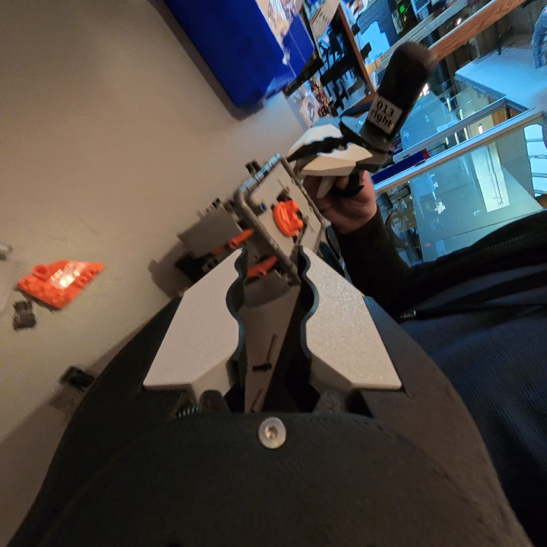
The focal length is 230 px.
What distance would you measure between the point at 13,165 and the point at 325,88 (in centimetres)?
346.4

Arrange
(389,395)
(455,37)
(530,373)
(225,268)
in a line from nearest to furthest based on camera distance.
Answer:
(389,395), (225,268), (530,373), (455,37)

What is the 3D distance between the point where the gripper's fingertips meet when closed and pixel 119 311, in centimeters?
12.6

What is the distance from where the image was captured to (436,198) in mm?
3466

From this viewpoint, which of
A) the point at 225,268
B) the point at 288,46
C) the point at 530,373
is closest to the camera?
the point at 225,268

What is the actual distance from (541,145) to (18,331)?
513.1 cm

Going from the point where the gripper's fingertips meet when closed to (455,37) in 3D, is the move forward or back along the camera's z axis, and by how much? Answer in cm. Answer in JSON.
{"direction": "forward", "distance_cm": 238.4}

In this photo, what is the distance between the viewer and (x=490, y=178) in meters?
3.225

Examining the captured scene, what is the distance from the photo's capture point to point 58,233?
15.7 centimetres

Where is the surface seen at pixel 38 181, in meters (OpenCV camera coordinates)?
(-0.161, -0.063, 0.157)

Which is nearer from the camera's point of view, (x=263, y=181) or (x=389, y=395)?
(x=389, y=395)

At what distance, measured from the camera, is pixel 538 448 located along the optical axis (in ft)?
0.532

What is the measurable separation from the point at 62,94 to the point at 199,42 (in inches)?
9.37

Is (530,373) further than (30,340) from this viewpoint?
Yes

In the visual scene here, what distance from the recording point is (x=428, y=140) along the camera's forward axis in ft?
13.564

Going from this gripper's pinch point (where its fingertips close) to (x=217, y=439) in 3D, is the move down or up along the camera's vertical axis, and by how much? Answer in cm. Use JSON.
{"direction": "down", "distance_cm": 5.0}

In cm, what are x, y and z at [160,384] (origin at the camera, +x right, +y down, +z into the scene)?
(-3.1, 3.0, 6.2)

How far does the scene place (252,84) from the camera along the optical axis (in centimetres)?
33.3

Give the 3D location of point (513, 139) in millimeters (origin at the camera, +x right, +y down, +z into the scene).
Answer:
(3356, -1876, 3205)

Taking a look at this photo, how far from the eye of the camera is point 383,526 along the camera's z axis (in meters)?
0.038

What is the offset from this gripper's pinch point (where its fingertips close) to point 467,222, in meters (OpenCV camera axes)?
(2.524, -0.646, 2.832)

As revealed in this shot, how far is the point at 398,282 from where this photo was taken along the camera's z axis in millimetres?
403

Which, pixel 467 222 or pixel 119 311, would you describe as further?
pixel 467 222

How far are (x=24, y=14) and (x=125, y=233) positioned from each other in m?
0.181

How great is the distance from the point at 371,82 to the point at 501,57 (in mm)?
4039

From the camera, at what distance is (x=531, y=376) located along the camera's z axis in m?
0.192

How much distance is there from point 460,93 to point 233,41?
638.1 centimetres
